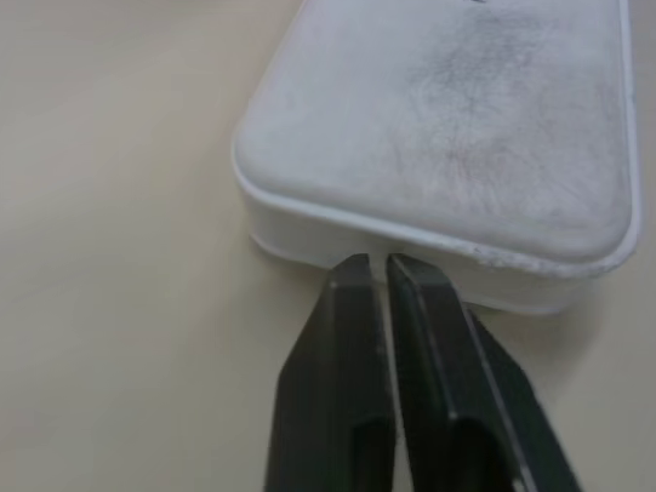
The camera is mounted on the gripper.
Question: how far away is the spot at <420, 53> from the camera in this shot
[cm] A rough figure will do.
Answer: 11 centimeters from the camera.

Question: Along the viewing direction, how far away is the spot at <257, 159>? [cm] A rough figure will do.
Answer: I'd say 10 centimeters.

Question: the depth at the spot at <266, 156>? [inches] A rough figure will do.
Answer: Roughly 4 inches from the viewpoint.

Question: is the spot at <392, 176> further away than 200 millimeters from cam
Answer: nope

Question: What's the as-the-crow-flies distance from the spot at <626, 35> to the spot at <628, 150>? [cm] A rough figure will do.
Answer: Around 4 centimeters.

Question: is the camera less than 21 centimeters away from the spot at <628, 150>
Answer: yep

